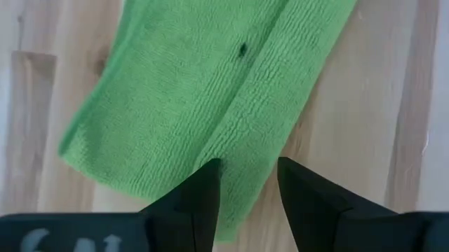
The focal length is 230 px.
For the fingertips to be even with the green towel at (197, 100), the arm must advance 2.6 centimetres.
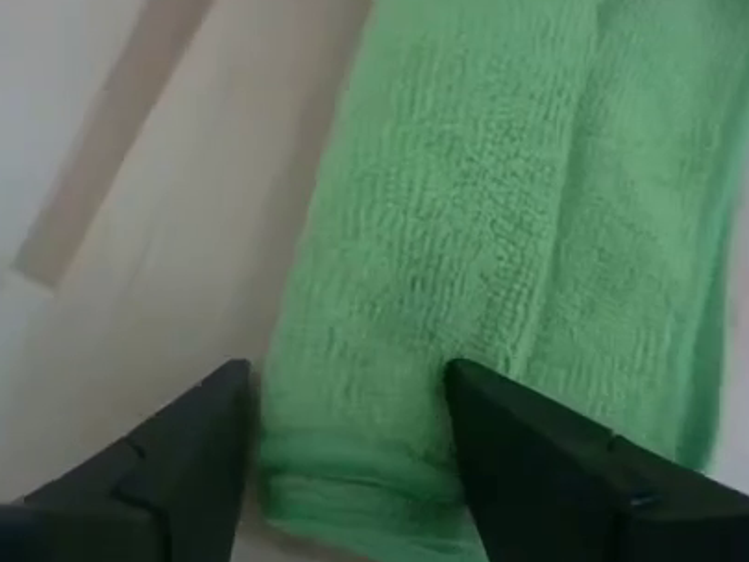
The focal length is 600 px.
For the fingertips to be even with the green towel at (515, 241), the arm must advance 1.6 centimetres.
